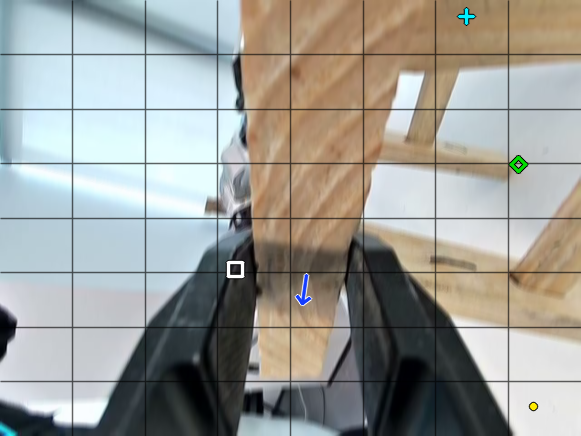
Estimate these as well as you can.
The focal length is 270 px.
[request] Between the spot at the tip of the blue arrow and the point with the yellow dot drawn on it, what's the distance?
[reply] roughly 25.1 centimeters
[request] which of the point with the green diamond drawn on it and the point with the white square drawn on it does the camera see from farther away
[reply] the point with the green diamond drawn on it
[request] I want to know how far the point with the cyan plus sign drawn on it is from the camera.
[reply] roughly 7.4 centimeters
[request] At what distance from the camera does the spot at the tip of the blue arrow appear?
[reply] roughly 9.7 centimeters
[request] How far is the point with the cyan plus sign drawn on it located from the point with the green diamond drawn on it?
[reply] roughly 26.6 centimeters
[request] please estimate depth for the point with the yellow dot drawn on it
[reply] roughly 21.7 centimeters
